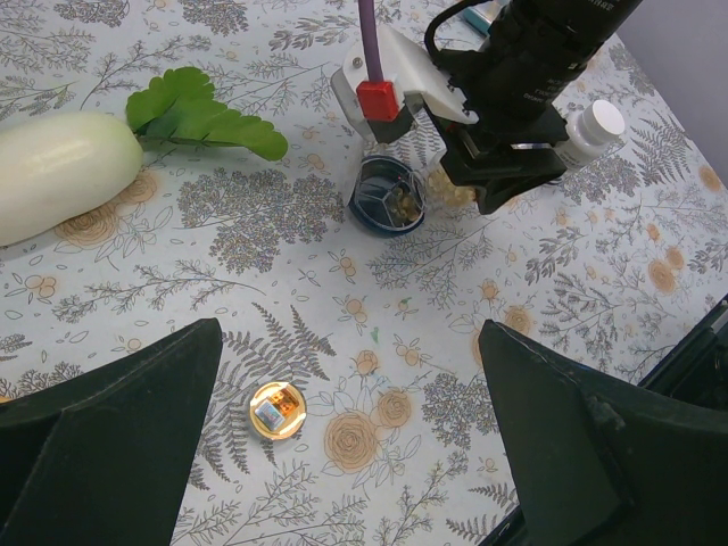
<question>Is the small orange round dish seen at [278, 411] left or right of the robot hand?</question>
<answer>Left.</answer>
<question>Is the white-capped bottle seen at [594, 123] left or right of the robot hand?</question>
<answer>Right.</answer>
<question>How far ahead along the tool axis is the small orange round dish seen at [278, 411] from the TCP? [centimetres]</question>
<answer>3.6cm.</answer>
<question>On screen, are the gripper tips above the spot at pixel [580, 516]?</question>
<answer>Yes.</answer>
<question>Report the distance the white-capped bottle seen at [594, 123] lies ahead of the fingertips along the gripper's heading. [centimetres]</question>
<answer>28.2cm.</answer>
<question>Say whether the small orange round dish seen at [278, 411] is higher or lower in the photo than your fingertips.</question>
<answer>Lower.</answer>
